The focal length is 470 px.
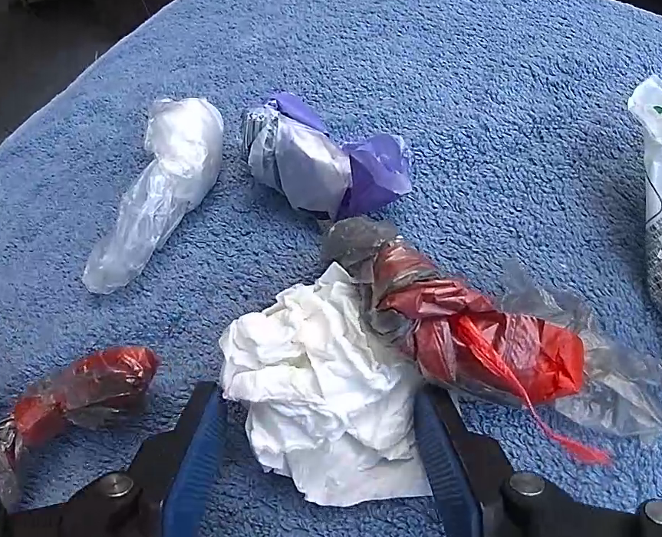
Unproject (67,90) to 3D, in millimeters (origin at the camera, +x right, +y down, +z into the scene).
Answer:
(-201, -138, 304)

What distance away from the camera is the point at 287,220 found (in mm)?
175

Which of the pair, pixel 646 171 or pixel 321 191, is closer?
pixel 646 171

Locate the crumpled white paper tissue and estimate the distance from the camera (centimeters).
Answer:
[328,394], 10.4 centimeters

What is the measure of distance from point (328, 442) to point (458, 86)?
168 millimetres

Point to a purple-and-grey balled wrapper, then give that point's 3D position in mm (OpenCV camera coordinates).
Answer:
(321,160), at (-3, -35, 152)

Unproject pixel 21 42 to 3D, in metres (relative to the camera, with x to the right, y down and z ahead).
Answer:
(-1.875, -1.391, 2.174)

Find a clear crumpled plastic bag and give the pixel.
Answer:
(156, 194)

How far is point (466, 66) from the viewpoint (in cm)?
21.1

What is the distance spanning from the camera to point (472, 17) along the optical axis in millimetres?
236

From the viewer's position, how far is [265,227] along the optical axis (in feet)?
0.58

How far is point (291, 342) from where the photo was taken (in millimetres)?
111

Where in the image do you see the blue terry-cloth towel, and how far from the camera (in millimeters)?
(482,110), 187 millimeters

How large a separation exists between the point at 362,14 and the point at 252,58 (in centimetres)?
7.4

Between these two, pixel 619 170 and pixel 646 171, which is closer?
pixel 646 171

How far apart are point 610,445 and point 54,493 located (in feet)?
0.58

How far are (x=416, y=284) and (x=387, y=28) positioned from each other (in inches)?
7.71

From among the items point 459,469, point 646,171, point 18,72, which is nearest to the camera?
point 459,469

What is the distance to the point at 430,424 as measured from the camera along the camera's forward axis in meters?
0.10

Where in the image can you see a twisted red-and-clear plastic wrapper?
[75,394]

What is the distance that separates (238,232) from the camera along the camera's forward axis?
17.7 cm

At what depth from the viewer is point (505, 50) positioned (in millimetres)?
212
